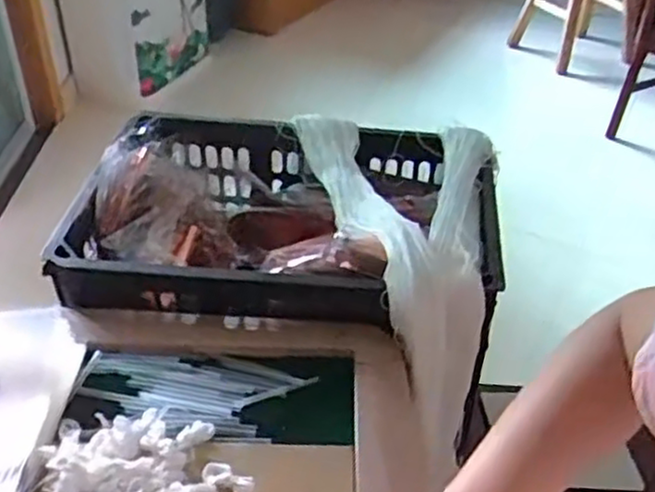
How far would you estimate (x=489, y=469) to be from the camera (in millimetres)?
465

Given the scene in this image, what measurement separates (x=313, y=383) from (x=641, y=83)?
238.2 cm

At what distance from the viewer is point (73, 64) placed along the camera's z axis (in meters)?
2.696

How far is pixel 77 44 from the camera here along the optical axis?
8.649ft

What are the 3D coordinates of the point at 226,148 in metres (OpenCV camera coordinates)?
(-0.128, -0.124, 0.922)

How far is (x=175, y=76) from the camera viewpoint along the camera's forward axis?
2799 mm

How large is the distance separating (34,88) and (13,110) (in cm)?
18.3

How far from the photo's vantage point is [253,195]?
937 mm

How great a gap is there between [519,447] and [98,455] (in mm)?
307

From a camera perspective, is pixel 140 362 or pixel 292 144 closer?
pixel 140 362

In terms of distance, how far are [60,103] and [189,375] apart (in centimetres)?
232.1

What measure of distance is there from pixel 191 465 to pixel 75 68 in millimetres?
2425

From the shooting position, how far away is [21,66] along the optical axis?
2481 mm

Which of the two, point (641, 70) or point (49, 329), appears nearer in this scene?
point (49, 329)

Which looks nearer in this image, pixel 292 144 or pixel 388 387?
pixel 388 387

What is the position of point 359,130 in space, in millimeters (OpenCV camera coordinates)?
(39, -138, 863)

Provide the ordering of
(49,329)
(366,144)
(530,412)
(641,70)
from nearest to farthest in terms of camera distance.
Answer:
(530,412) → (49,329) → (366,144) → (641,70)

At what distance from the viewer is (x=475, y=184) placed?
807mm

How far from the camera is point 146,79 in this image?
2.750 m

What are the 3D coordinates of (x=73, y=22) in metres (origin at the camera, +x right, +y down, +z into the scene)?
(-0.895, -0.787, 2.585)

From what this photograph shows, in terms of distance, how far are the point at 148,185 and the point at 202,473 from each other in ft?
1.181

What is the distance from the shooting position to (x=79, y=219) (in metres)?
0.759

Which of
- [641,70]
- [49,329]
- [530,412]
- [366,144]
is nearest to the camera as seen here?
[530,412]
